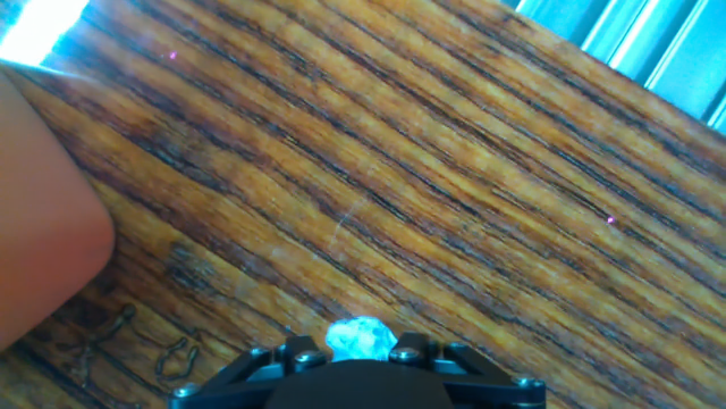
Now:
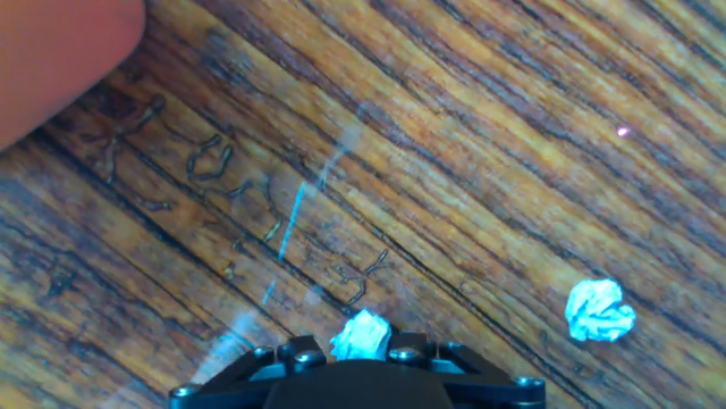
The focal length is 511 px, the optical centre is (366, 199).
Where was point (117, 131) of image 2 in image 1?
[90, 339]
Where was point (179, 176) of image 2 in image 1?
[149, 378]
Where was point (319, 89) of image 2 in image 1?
[277, 289]
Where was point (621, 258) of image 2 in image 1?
out of view
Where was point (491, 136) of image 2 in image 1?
[442, 323]
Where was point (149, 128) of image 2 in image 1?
[120, 335]
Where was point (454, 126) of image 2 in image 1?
[406, 315]
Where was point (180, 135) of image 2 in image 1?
[150, 340]
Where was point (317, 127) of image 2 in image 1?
[277, 324]
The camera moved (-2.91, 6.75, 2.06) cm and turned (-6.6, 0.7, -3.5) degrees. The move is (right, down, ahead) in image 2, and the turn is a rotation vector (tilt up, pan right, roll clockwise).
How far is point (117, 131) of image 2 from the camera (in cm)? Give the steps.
In image 1: (90, 339)
Lens distortion: small
Corrected for the turn = (90, 339) rotated by (6.6, -0.7, 3.5) degrees = (82, 261)
Disparity in y = 261 − 131 = 130 px
Pixels from centre = 261 − 199 = 62 px
Depth = (focal length × move down − pixels from centre × move ahead) / disparity = (511 × 6.75 − 62 × 2.06) / 130 = (3449.25 − 127.72) / 130 = 3321.53 / 130 = 25.6 cm
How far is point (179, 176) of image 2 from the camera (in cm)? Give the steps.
In image 1: (149, 378)
Lens distortion: small
Corrected for the turn = (149, 378) rotated by (6.6, -0.7, 3.5) degrees = (140, 302)
Disparity in y = 302 − 176 = 126 px
Pixels from centre = 302 − 199 = 103 px
Depth = (focal length × move down − pixels from centre × move ahead) / disparity = (511 × 6.75 − 103 × 2.06) / 126 = (3449.25 − 212.18) / 126 = 3237.07 / 126 = 25.7 cm
